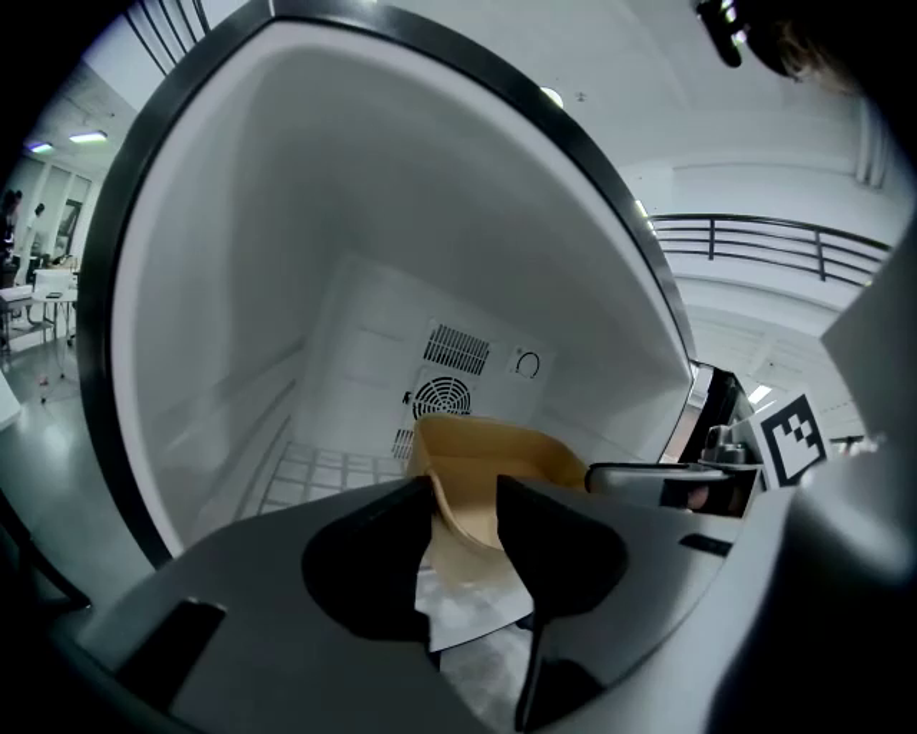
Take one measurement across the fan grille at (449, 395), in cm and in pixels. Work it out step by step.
True span ≈ 7.2 cm
Endpoints: (415, 399), (469, 393)
Apparent span = √((469 - 415)² + (399 - 393)²) = 54 px
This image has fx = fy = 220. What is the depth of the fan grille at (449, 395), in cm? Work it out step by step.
Distance from the camera = focal length · true span / apparent span = 220 · 7.2 / 54 = 29.3 cm
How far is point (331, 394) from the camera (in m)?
0.228
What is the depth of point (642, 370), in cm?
21.5
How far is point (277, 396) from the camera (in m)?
0.137
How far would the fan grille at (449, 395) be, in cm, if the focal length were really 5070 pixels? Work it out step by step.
Distance from the camera = focal length · true span / apparent span = 5070 · 7.2 / 54 = 676.0 cm
